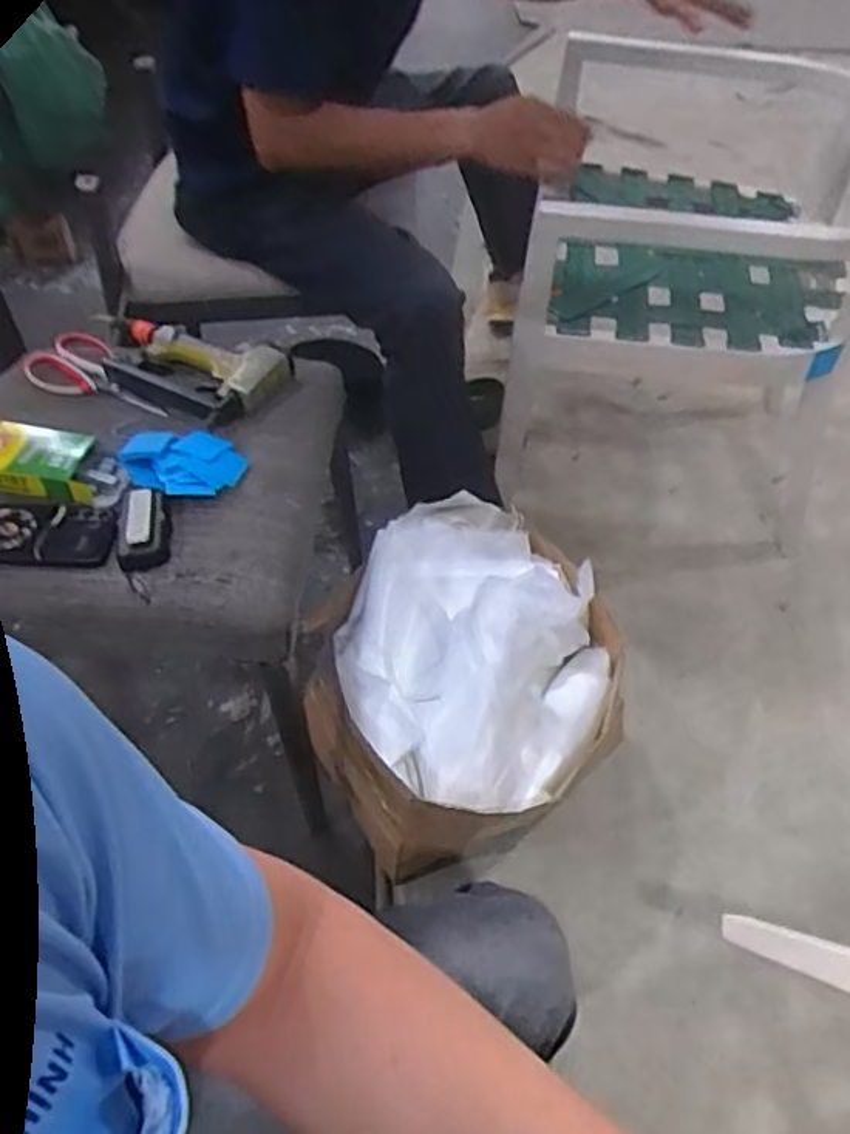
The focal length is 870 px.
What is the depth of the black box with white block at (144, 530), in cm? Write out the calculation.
Edges: (147, 488), (141, 573)
Actual span ~ 9.0 cm
Span in the image = sqrt((147 - 141)**2 + (573 - 488)**2) = 85 px
Distance from the camera = focal length * actual span / span in the image = 870 * 9.0 / 85 = 92.1 cm
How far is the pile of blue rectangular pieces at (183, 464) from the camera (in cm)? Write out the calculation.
Edges: (118, 462), (249, 462)
Actual span ~ 14.8 cm
Span in the image = 249 - 118 = 131 px
Distance from the camera = focal length * actual span / span in the image = 870 * 14.8 / 131 = 98.3 cm
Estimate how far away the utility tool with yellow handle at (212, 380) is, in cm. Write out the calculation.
Edges: (108, 357), (281, 392)
Actual span ~ 22.3 cm
Span in the image = sqrt((281 - 108)**2 + (392 - 357)**2) = 177 px
Distance from the camera = focal length * actual span / span in the image = 870 * 22.3 / 177 = 109.6 cm
